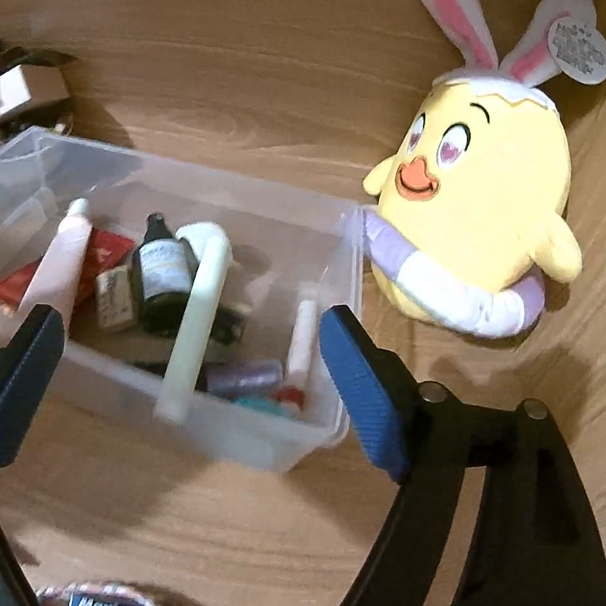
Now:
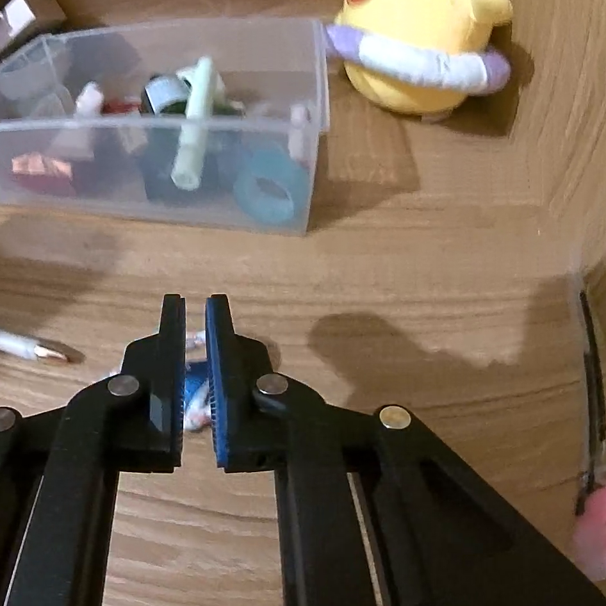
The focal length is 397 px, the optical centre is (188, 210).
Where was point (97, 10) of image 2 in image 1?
[105, 96]
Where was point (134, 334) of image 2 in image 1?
[89, 553]
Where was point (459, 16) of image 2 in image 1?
[519, 253]
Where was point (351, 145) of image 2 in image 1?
hidden
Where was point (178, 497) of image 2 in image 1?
out of view
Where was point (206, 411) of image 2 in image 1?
out of view
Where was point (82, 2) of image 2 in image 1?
[90, 82]
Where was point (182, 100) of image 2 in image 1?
[179, 294]
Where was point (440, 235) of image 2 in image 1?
hidden
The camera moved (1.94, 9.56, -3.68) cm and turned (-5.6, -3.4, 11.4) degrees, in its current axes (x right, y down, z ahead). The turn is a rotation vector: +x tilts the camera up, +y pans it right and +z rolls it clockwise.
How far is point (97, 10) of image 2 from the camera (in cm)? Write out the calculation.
In image 1: (105, 96)
Lens distortion: too large to triangulate
Depth ≈ 39.9 cm
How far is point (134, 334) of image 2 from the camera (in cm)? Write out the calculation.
In image 1: (89, 553)
Lens distortion: too large to triangulate
Depth ≈ 18.7 cm
